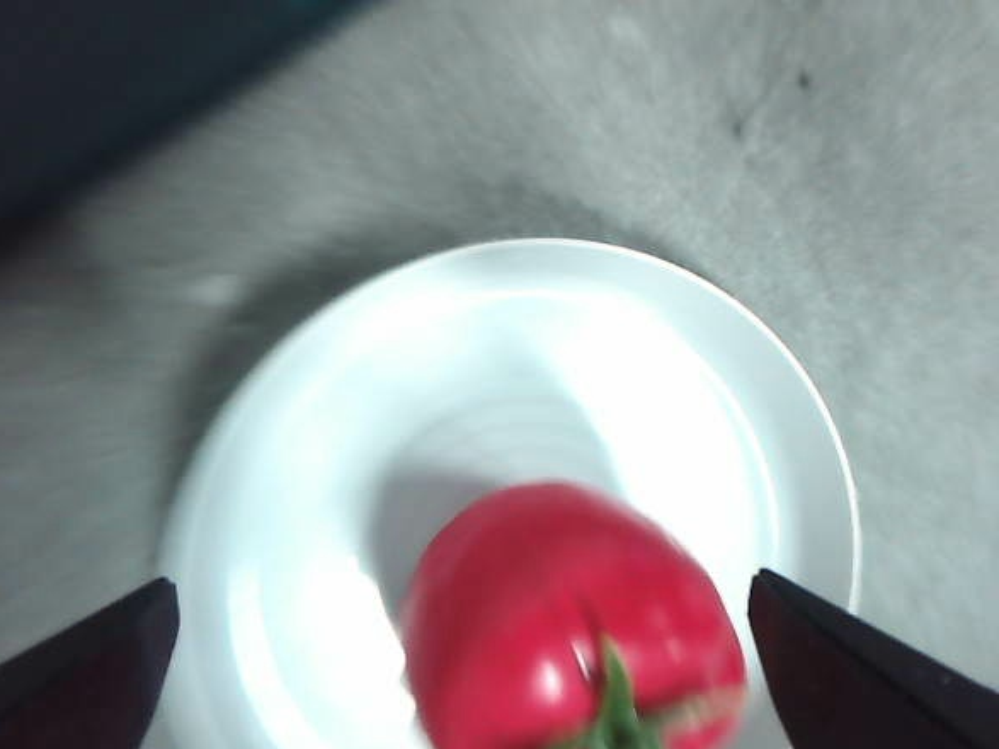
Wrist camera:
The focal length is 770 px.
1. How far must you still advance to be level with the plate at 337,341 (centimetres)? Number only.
7.9
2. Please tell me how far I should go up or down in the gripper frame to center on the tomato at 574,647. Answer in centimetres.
2.1 down
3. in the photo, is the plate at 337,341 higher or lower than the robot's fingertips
higher
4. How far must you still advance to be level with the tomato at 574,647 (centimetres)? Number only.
1.4
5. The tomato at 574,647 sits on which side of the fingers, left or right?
right
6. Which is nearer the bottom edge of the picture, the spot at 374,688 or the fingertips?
the spot at 374,688
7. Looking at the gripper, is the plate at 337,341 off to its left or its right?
left
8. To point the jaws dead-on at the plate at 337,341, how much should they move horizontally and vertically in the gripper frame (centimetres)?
3.3 left; 2.0 up
